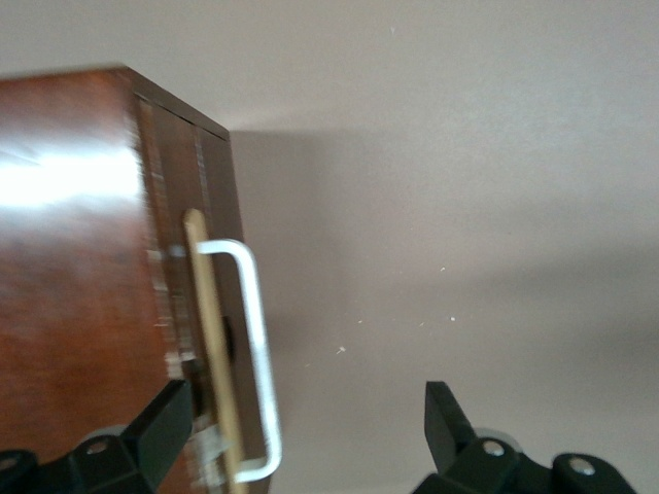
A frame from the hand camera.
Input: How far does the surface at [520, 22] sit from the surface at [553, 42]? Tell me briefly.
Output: Best guess: 1.5 in.
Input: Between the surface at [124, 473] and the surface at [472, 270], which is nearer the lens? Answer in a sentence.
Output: The surface at [124, 473] is closest.
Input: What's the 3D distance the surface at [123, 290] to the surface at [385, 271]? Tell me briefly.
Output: Looks like 10.4 in.
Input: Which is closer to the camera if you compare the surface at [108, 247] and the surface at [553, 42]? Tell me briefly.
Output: The surface at [108, 247].
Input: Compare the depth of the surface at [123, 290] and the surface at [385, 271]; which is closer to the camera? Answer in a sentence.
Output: The surface at [123, 290] is the nearer one.
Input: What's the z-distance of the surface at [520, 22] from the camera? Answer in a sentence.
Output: It's 14.6 in away.
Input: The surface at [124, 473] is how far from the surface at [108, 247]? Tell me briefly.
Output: Estimated: 4.9 in.
